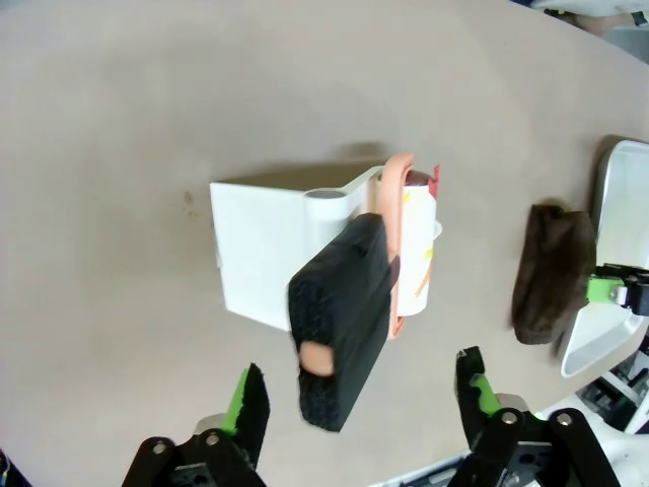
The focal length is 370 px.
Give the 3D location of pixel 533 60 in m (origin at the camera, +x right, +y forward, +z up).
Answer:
(0.208, 0.289, 0.187)

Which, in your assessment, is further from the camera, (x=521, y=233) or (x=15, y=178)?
(x=521, y=233)

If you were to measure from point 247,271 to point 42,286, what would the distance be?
176 mm

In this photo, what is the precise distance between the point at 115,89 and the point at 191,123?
6.1 cm

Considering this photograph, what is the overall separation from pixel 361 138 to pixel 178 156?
0.445ft

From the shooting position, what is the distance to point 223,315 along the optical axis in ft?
0.952

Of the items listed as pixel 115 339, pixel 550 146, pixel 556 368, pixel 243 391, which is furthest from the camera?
pixel 556 368

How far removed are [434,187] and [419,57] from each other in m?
0.110

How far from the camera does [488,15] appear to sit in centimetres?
26.0

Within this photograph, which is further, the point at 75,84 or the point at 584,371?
the point at 584,371

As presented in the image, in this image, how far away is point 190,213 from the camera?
254mm

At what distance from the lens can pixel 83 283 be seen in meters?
0.245

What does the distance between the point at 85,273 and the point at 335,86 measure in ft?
0.778

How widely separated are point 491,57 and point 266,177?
22.8cm

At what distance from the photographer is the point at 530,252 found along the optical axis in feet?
1.184

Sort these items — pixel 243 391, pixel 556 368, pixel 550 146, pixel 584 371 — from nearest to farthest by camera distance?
pixel 243 391, pixel 550 146, pixel 556 368, pixel 584 371

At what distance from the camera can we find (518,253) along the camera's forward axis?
14.43 inches

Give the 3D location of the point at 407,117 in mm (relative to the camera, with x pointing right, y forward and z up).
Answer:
(66, 276, 105)

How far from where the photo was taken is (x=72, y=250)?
23.4cm

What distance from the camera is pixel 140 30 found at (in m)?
0.195

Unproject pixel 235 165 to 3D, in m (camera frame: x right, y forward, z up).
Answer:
(-0.063, 0.251, 0.059)

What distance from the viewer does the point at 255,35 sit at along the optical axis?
0.221 meters

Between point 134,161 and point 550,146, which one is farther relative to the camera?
point 550,146
